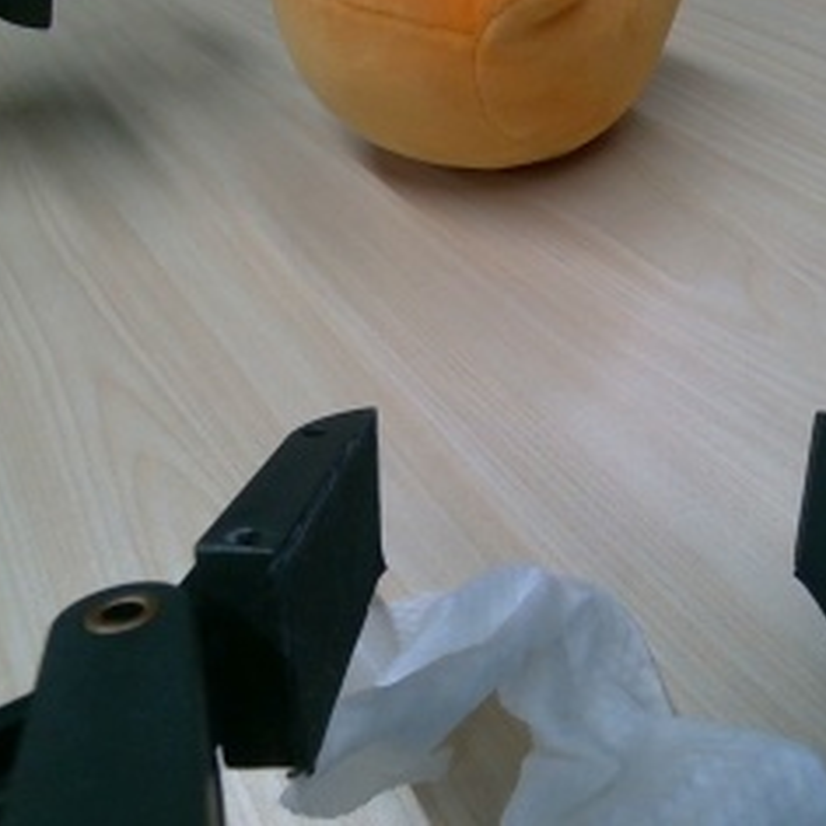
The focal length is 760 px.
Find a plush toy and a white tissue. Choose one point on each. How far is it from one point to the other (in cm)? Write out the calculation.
Plush toy: pixel (474, 75), depth ≈ 22.5 cm
White tissue: pixel (526, 638), depth ≈ 13.8 cm
Offset across the image ≈ 14.1 cm
Depth offset = 22.5 - 13.8 = 8.7 cm
Straight-line distance = √(offset across the image² + depth offset²) = √(14.1² + 8.7²) = 16.6 cm
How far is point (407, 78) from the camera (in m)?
0.231
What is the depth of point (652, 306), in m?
0.233
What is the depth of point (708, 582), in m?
0.174
